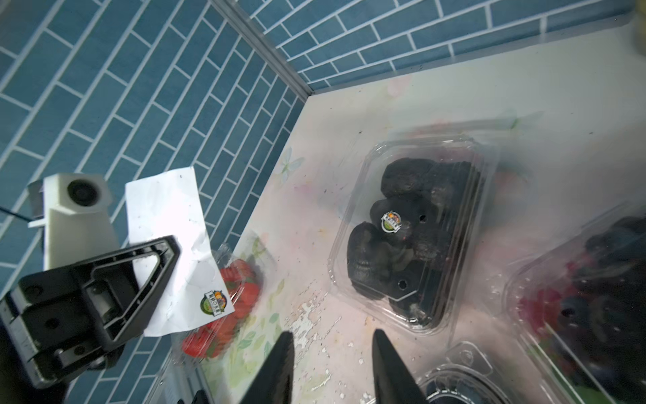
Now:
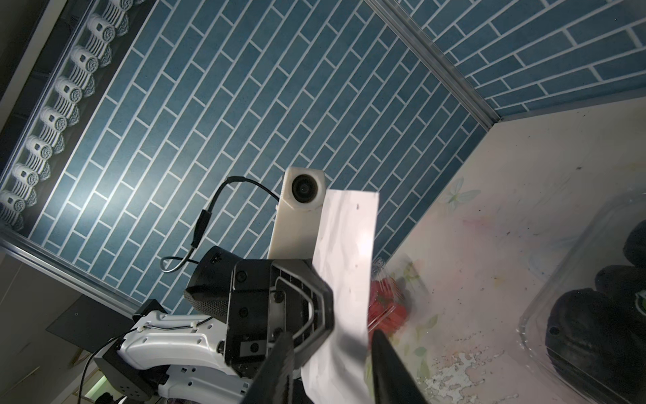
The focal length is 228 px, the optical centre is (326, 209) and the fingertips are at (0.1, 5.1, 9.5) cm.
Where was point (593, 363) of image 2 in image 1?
[368, 275]
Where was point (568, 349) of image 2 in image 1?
[357, 271]
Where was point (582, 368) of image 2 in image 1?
[364, 281]
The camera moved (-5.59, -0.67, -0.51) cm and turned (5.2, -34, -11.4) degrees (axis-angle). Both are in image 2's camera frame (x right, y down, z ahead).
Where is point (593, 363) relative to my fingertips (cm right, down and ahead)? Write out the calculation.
Match in image 1: (368, 275)
Lens distortion: small
Corrected for the turn = (368, 275) rotated by (-5.2, 34, 11.4) degrees = (528, 354)
Shift in x = 528 - 593 = -65 px
Pixels from centre = 528 - 326 = 202 px
Depth = (focal length * move right - pixels from centre * move ahead) / shift = (228 * (-5.59) - 202 * (-0.51)) / (-65) = (-1274.52 - (-103.02)) / (-65) = -1171.5 / (-65) = 18.0 cm
Right of the camera ≈ 21.3 cm
Down from the camera ≈ 11.4 cm
From the fingertips = (right, down, depth) - fingertips = (21.3, 11.4, 18.0) - (0.1, 5.1, 9.5) = (21.2, 6.3, 8.5) cm
Between the fingers? no
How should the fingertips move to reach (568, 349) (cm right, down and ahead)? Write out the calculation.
Match in image 1: (357, 271)
Lens distortion: small
Corrected for the turn = (357, 271) rotated by (-5.2, 34, 11.4) degrees = (510, 341)
Shift in x = 510 - 568 = -58 px
Pixels from centre = 510 - 326 = 184 px
Depth = (focal length * move right - pixels from centre * move ahead) / shift = (228 * (-5.59) - 184 * (-0.51)) / (-58) = (-1274.52 - (-93.84)) / (-58) = -1180.68 / (-58) = 20.4 cm
Right of the camera ≈ 21.8 cm
Down from the camera ≈ 11.8 cm
From the fingertips = (right, down, depth) - fingertips = (21.8, 11.8, 20.4) - (0.1, 5.1, 9.5) = (21.7, 6.7, 10.9) cm
Between the fingers? no
